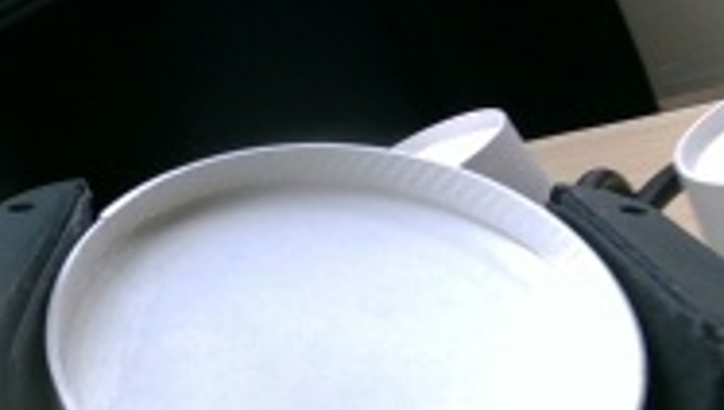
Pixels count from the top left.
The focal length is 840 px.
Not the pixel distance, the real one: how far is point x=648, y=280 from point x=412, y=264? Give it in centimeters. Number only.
2.3
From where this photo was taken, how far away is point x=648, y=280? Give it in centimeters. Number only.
8.6
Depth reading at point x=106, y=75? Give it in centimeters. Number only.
134.5
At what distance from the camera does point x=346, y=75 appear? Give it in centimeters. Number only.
164.8
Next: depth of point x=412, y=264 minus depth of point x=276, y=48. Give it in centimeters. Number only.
-147.0
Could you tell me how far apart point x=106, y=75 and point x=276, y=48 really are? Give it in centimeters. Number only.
34.9
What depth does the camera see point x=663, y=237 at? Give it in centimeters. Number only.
9.3
